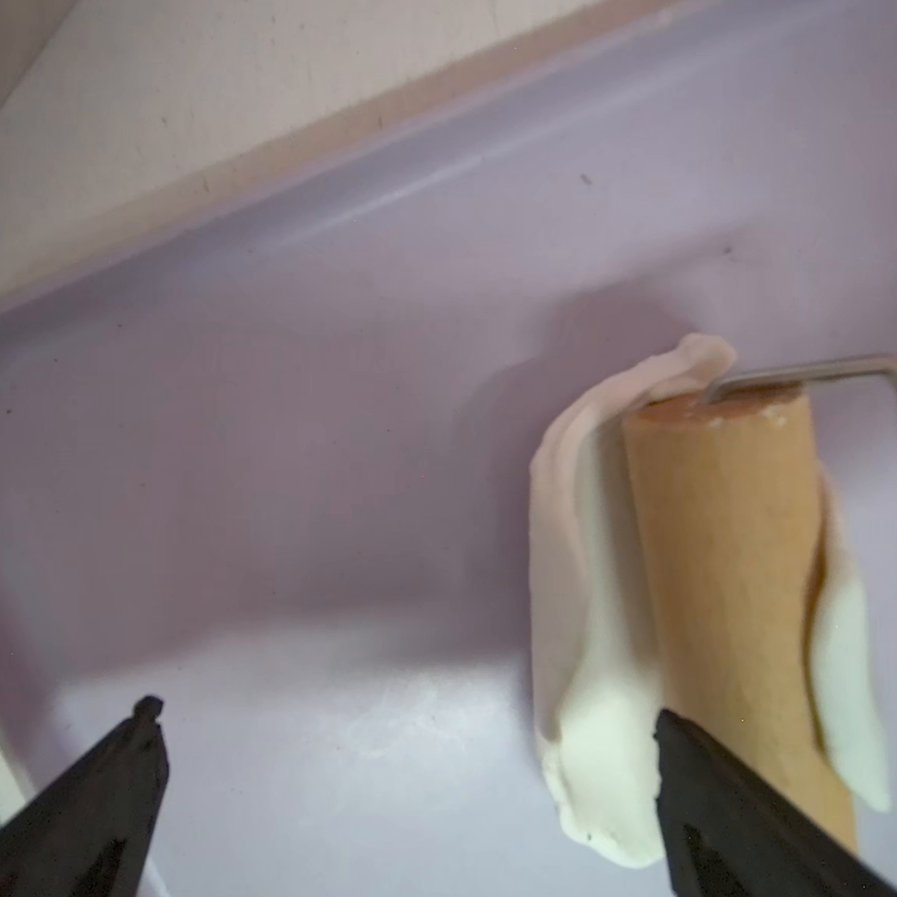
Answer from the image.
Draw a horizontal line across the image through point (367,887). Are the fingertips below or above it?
In the image, the fingertips are above point (367,887).
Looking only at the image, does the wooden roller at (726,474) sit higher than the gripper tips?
Yes.
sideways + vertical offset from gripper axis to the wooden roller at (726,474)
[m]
In the end effector's frame, pointing the fingers straight at the wooden roller at (726,474) calls for a shift of 0.057 m right and 0.044 m up.
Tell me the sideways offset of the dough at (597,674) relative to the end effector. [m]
Roughly 0.046 m right for the dough at (597,674).
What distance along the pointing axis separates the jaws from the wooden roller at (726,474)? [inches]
Approximately 0.7 in.
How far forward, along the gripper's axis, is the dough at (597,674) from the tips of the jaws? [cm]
That'd be 2.5 cm.
